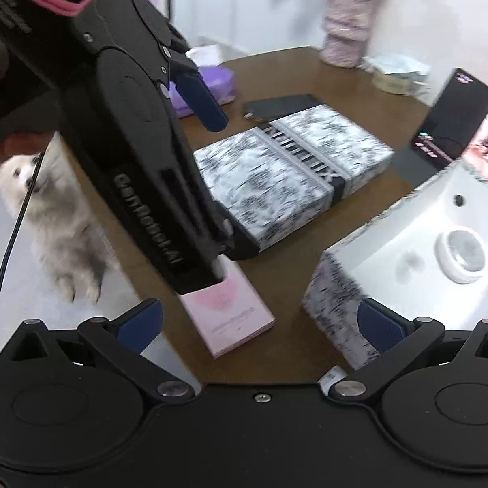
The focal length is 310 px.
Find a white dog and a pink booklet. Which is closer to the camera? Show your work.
White dog: at (50, 221), depth: about 72.0 cm
Pink booklet: at (229, 314), depth: about 28.1 cm
Compare the depths: 28.1 < 72.0
Closer to the camera: pink booklet
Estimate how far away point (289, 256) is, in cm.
34.7
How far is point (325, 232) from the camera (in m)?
0.372
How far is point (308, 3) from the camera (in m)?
0.777
